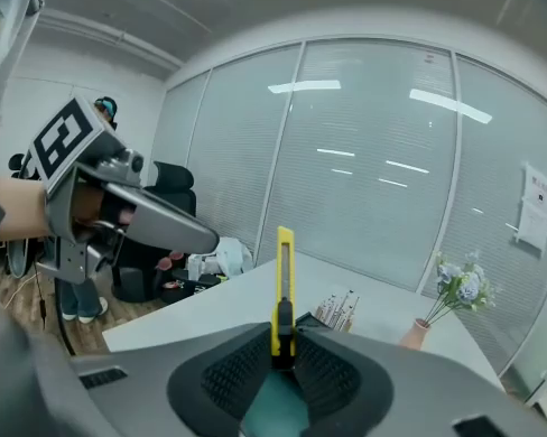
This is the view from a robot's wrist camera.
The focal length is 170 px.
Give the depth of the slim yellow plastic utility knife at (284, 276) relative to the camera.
12.2 centimetres
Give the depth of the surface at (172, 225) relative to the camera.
12.5 centimetres
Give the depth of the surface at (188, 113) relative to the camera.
177.2 centimetres
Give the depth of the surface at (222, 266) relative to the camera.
103.7 centimetres
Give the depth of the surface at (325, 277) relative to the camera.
77.6 centimetres
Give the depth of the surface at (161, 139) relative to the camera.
210.2 centimetres
